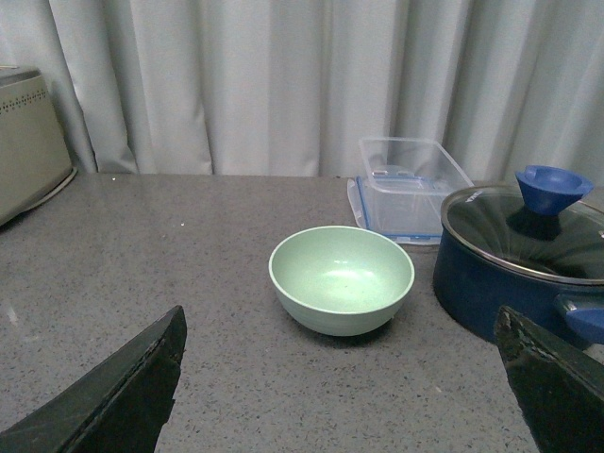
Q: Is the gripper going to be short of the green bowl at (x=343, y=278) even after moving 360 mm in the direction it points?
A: no
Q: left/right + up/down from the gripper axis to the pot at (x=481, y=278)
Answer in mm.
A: right: 150 mm, down: 132 mm
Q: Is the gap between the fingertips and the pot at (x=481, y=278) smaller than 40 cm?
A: yes
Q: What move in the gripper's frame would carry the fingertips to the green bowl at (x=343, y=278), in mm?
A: right: 36 mm, down: 185 mm, forward: 259 mm
